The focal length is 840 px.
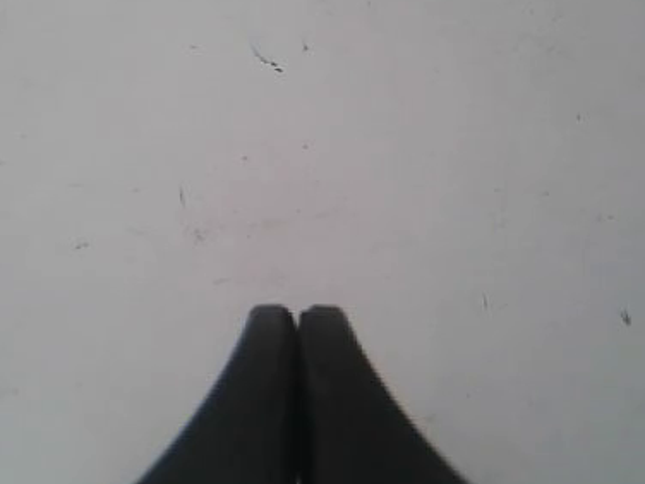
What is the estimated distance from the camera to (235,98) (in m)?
0.297

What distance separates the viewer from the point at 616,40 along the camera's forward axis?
32.9cm

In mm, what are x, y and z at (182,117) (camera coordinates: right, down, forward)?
(-49, -43, 290)

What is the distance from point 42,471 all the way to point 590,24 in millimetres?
255

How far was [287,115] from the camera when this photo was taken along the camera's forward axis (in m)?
0.294

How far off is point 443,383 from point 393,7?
0.163 metres

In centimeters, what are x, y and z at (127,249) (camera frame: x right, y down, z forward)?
(-5.9, 0.2, 25.5)

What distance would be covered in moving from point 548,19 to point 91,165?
18.8cm

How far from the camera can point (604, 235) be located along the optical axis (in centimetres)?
27.3

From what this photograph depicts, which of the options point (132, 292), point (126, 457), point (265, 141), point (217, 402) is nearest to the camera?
point (217, 402)

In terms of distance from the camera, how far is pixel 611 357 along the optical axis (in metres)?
0.247

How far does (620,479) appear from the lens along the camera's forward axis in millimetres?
226

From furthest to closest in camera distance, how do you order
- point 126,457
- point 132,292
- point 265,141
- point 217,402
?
point 265,141 > point 132,292 > point 126,457 > point 217,402

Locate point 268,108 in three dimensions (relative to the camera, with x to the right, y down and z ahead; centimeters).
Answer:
(-1.9, -4.7, 29.5)

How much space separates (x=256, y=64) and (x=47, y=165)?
0.086m

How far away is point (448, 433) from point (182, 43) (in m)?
0.172

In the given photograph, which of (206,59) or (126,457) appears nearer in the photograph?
(126,457)

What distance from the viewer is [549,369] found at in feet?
0.796

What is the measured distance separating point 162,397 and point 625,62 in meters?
0.213

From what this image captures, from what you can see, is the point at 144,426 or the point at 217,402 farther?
the point at 144,426

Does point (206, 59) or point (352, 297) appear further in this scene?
point (206, 59)

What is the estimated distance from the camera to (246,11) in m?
0.326

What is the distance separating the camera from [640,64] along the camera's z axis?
0.322 m
